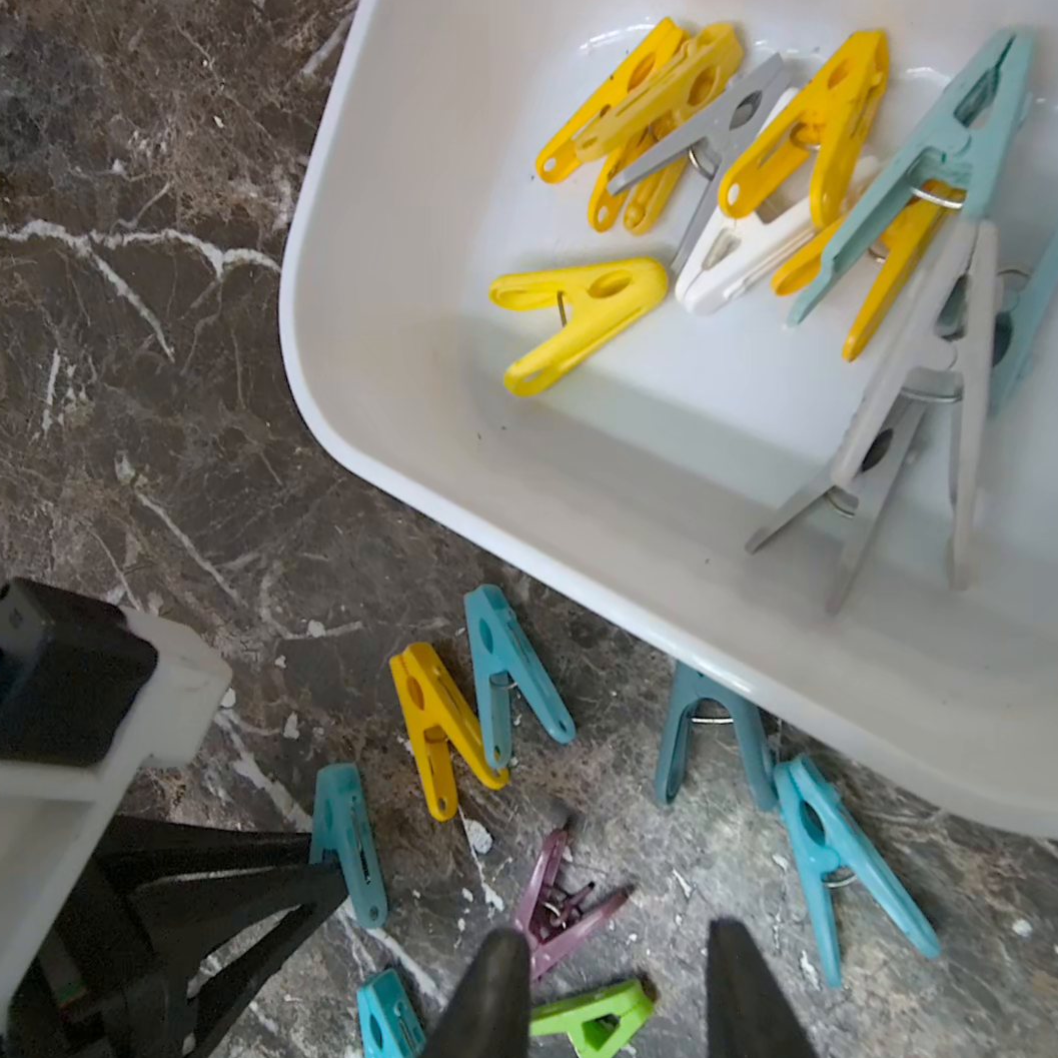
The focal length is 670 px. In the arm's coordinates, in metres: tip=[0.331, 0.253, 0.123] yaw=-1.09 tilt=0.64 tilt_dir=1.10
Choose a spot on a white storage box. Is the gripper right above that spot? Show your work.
White storage box: at (383, 418)
Going straight down, the gripper lands at: (754, 795)
Gap right in the image ≈ -0.102 m
Gap up in the image ≈ 0.098 m
Image right, in the arm's axes = (cos(yaw), sin(yaw)) = (cos(-1.09), sin(-1.09)) = (0.462, -0.887)
Image up, in the arm's axes = (-sin(yaw), cos(yaw)) = (0.887, 0.462)
Move = gap right * image right + gap up * image up = -0.102 * (0.462, -0.887) + 0.098 * (0.887, 0.462) = (0.040, 0.136) m
New position = tip + move = (0.331, 0.253) + (0.040, 0.136) = (0.371, 0.389) m
Length of the move = sqrt(0.040^2 + 0.136^2) = 0.142 m
Lined up (within 0.02 m)? 0.142 >= 0.02, so no
